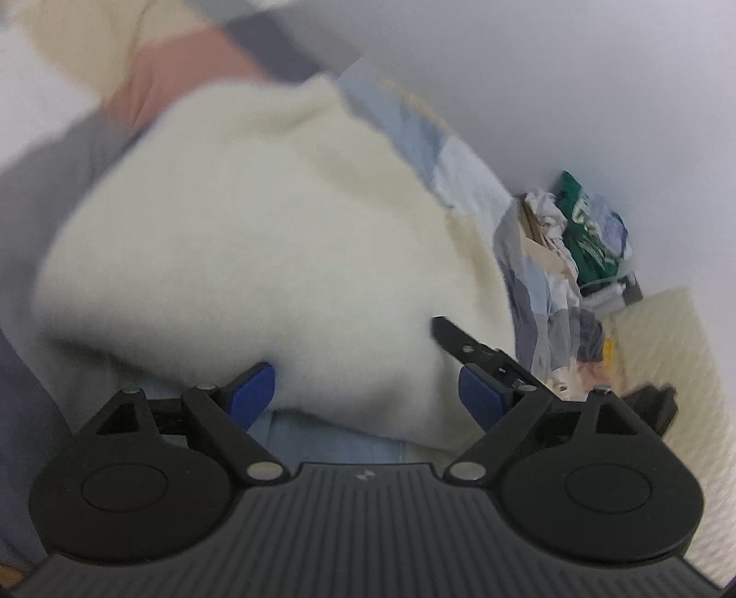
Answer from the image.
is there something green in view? yes, near the wall
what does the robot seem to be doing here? handling or folding a cloth item
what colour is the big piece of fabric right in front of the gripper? cream or off-white
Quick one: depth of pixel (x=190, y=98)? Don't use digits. Twenty-one centimetres
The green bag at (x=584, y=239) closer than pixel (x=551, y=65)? Nope
